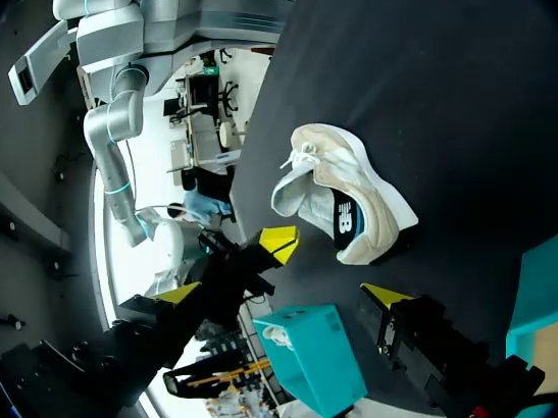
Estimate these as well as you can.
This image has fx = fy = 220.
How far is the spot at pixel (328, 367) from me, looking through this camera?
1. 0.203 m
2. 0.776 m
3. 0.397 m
3
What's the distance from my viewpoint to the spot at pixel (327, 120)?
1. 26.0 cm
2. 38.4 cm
2
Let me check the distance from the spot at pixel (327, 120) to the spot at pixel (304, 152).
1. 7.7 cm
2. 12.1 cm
2
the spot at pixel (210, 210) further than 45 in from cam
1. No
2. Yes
2
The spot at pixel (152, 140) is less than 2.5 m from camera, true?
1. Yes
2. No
2
